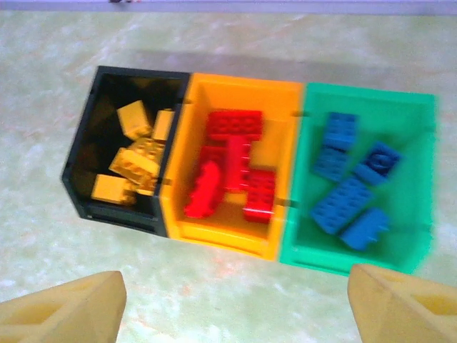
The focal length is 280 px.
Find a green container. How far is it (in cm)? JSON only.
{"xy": [395, 118], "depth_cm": 28.2}
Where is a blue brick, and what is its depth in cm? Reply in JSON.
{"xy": [333, 212], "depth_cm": 29.6}
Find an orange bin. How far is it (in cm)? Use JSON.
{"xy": [226, 229], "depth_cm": 29.2}
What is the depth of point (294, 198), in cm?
25.3
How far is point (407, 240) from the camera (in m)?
0.253
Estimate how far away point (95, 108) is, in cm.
32.1
